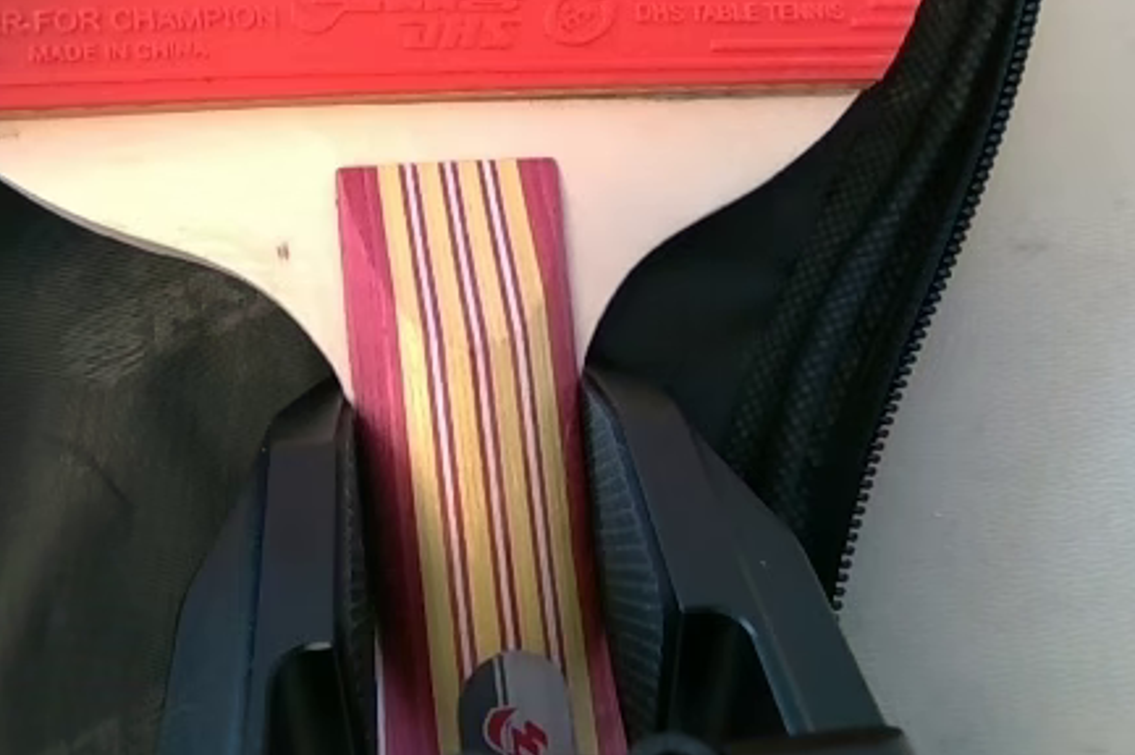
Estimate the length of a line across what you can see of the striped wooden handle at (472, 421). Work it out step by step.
Physical size ≈ 5.5 cm
Edges: (447, 163), (496, 653)
Size in pixels = √((496 - 447)² + (653 - 163)²) = 492 px
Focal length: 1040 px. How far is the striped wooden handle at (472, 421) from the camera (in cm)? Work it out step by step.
Distance from the camera = focal length × physical size / size in pixels = 1040 × 5.5 / 492 = 11.6 cm
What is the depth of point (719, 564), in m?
0.09
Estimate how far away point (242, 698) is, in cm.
7.5
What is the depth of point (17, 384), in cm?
13.6
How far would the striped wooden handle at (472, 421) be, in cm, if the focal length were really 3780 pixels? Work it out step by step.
Distance from the camera = focal length × physical size / size in pixels = 3780 × 5.5 / 492 = 42.3 cm
